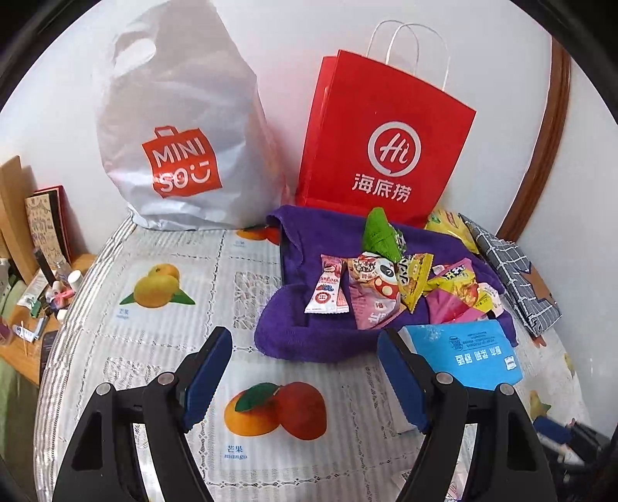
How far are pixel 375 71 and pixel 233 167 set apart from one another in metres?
0.215

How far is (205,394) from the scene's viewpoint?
75 millimetres

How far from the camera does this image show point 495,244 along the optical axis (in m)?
0.486

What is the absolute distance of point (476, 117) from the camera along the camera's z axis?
0.350m

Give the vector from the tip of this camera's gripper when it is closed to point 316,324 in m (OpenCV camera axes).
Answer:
(0.010, 0.015, 0.075)

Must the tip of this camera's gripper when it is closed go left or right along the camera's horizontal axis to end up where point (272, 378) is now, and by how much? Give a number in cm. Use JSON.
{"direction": "left", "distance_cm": 2.7}

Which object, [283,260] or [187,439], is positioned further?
[283,260]

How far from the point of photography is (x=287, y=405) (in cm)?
17.0

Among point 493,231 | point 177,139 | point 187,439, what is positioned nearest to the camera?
point 187,439

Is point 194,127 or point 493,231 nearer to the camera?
point 194,127

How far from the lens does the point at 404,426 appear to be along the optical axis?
152mm

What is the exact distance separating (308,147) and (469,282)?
0.980 ft

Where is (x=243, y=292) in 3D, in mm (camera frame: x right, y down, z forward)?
(-65, 26, 246)

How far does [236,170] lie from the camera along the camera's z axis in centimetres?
25.1

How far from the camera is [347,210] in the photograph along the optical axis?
1.151 ft

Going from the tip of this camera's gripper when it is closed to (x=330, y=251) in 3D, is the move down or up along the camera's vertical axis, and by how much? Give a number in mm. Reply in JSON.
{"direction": "up", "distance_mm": 57}

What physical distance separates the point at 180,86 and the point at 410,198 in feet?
1.134

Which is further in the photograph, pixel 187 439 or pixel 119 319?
pixel 119 319

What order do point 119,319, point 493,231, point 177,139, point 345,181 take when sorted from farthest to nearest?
point 493,231, point 345,181, point 177,139, point 119,319

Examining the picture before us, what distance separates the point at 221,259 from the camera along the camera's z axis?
0.905 feet

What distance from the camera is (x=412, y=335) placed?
176mm

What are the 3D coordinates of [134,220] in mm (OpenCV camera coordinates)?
(-259, -72, 287)

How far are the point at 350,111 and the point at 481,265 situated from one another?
32.5cm

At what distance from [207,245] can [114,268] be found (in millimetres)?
130

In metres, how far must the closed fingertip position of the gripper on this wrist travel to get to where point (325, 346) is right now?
0.067

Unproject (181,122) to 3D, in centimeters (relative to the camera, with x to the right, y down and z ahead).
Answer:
(-12.8, -15.2, 18.8)

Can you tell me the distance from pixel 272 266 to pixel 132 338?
7.13 inches
